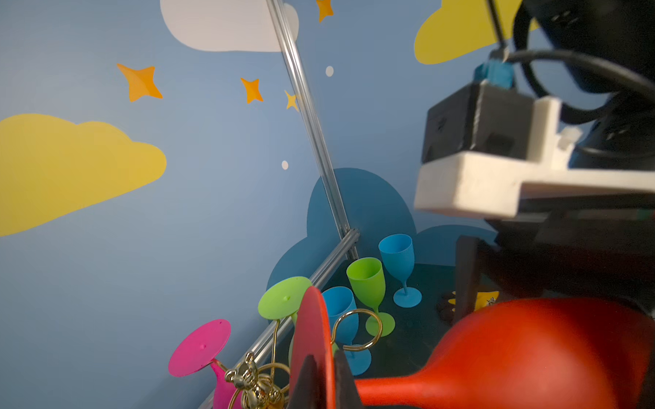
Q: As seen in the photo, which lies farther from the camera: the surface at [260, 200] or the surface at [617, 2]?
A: The surface at [260, 200]
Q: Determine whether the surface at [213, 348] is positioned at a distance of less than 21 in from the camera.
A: Yep
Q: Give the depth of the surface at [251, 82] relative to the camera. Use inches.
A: 25.5 in
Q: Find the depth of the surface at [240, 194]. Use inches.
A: 23.5 in
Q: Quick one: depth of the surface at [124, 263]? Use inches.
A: 15.9 in
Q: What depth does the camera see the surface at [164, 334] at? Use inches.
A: 17.4 in
